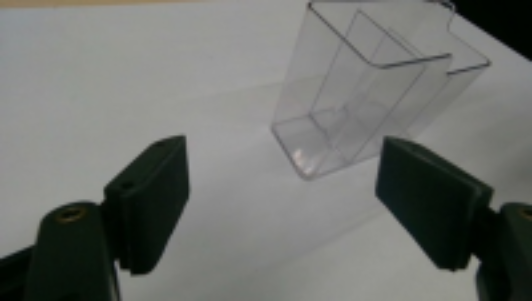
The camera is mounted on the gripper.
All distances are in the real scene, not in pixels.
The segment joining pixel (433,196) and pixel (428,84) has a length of 0.11 metres.
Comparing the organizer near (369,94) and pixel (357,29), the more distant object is pixel (357,29).
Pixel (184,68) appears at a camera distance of 0.25 metres.
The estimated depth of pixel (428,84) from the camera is 0.16 metres.
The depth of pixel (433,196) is 0.08 metres.
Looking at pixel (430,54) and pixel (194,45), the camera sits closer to pixel (430,54).
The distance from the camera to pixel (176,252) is 0.16 metres.
